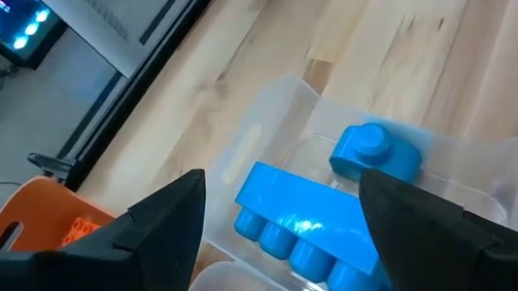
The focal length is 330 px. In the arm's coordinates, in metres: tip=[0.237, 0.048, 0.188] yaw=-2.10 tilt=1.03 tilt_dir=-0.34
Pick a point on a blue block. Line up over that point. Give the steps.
Blue block: at (370, 148)
Spot straight below the gripper: (329, 270)
Offset right in the image ≈ 0.039 m
Offset up in the image ≈ 0.080 m
Image right, in the arm's axes = (cos(yaw), sin(yaw)) = (cos(-2.10), sin(-2.10)) = (-0.505, -0.863)
Image up, in the arm's axes = (-sin(yaw), cos(yaw)) = (0.863, -0.505)
Move = offset right × image right + offset up × image up = 0.039 × (-0.505, -0.863) + 0.080 × (0.863, -0.505) = (0.049, -0.074) m
Target = tip + move = (0.237, 0.048) + (0.049, -0.074) = (0.286, -0.026) m
Distance to move = √(0.049² + (-0.074)²) = 0.089 m
Lined up already (within 0.02 m)? 0.089 ≥ 0.02, so no
